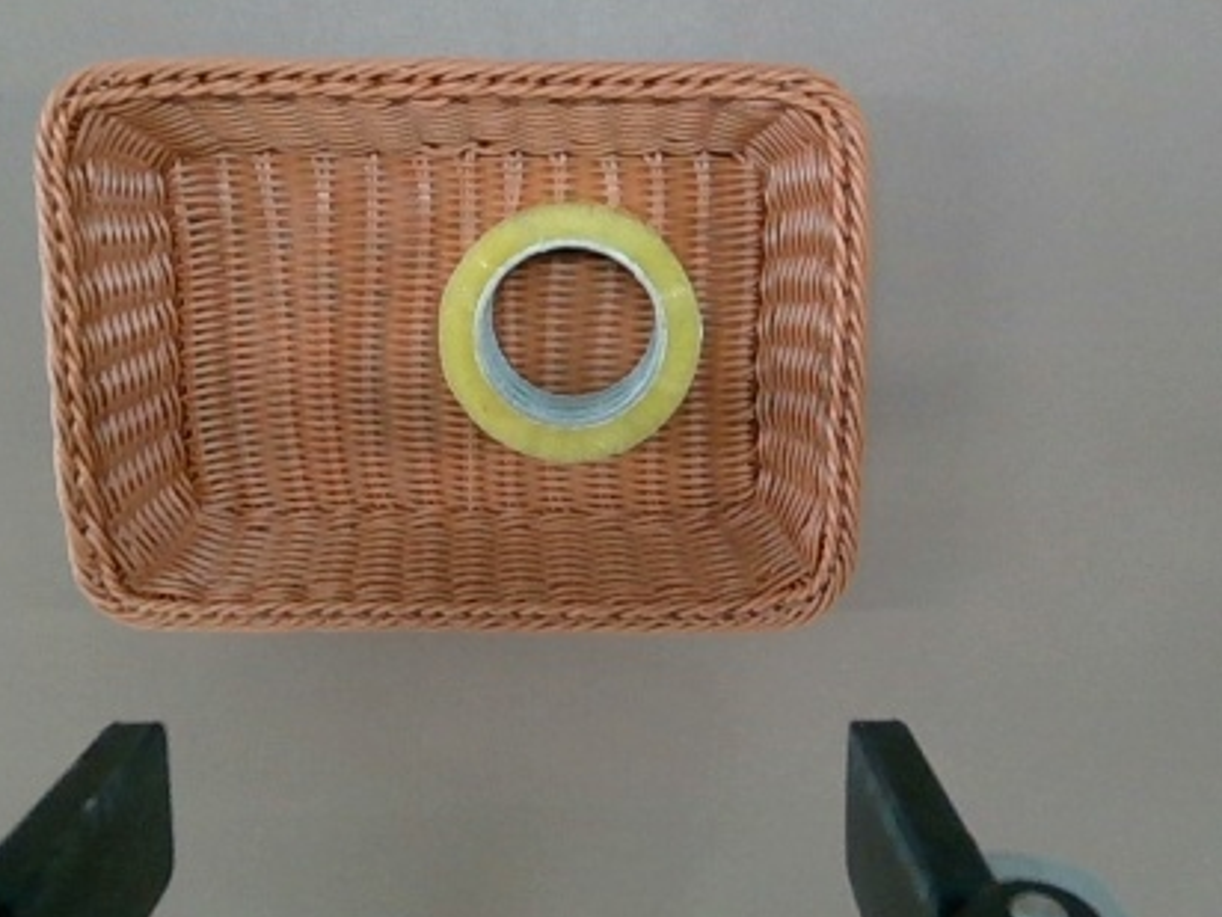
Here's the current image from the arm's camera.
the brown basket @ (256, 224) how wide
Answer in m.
0.242 m
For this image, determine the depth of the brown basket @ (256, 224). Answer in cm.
53.2 cm
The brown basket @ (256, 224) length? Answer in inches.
13.4 in
